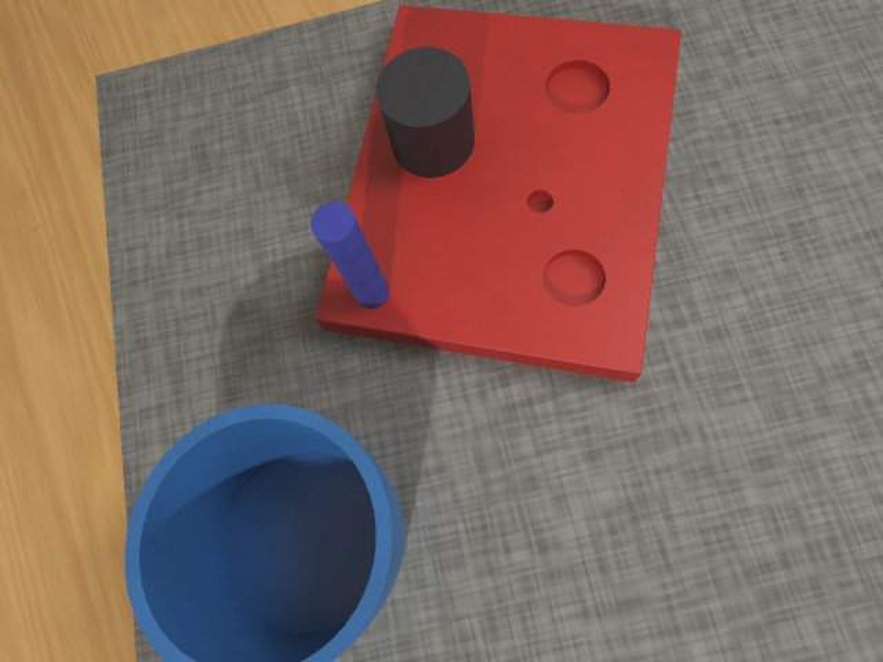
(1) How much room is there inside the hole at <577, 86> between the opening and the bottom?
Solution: 5 millimeters.
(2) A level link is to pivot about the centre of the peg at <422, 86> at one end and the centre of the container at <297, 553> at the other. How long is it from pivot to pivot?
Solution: 166 millimeters.
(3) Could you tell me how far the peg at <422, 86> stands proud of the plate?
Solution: 35 millimeters.
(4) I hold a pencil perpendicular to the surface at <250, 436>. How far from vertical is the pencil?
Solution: 86°.
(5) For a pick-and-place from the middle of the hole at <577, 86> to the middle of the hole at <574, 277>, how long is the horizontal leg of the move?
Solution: 87 millimeters.
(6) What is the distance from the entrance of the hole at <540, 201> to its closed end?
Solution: 5 millimeters.
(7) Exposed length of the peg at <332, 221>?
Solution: 61 millimeters.
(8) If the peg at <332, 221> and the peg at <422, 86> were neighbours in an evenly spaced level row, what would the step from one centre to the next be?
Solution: 71 millimeters.
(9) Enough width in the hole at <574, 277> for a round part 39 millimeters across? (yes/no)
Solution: No.
